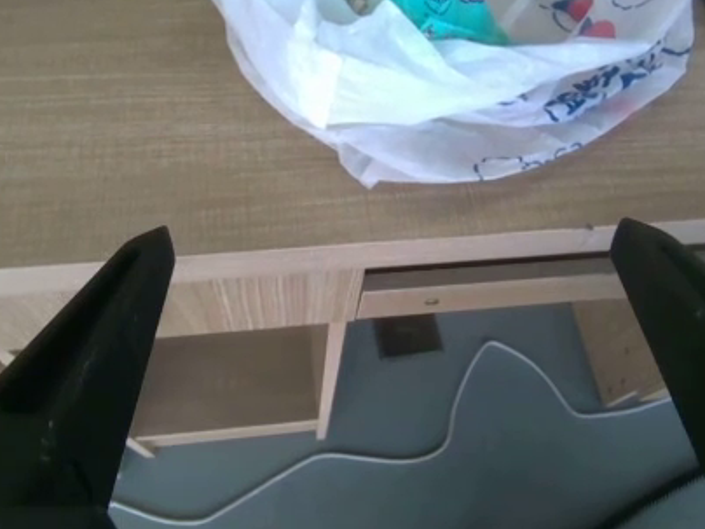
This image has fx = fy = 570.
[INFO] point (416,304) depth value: 0.426 meters
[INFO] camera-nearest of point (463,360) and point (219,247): point (219,247)
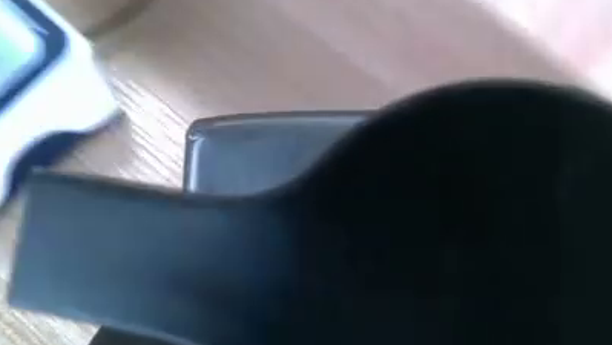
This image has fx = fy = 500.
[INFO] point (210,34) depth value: 0.342 meters
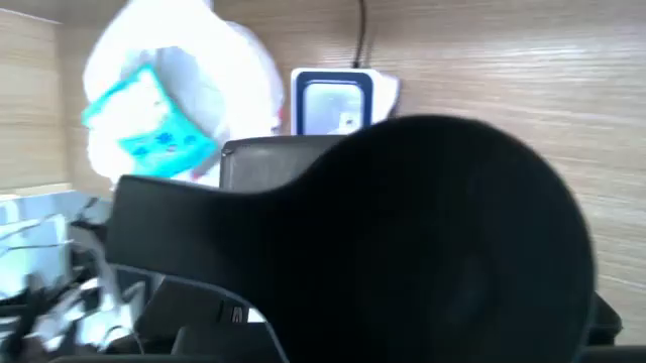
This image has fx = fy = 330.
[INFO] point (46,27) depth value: 0.587 meters
